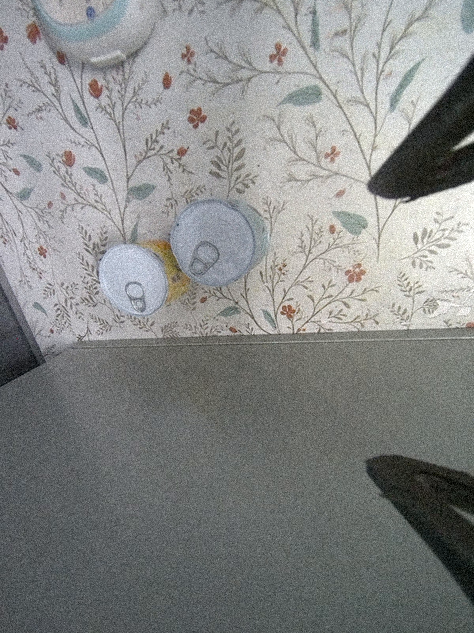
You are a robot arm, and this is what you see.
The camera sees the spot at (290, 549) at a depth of 10.9 cm.
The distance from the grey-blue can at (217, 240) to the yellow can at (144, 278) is 8.4 cm.
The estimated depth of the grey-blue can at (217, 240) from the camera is 23.7 cm.
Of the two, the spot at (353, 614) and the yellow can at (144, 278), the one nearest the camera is the spot at (353, 614).
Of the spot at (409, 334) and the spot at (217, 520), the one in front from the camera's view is the spot at (217, 520).
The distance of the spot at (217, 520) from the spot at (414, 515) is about 9.0 cm.
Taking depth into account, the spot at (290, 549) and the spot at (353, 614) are 2.7 cm apart.
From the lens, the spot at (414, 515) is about 6.9 cm away.
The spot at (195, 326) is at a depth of 34.7 cm.
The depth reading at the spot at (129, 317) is 36.9 cm.
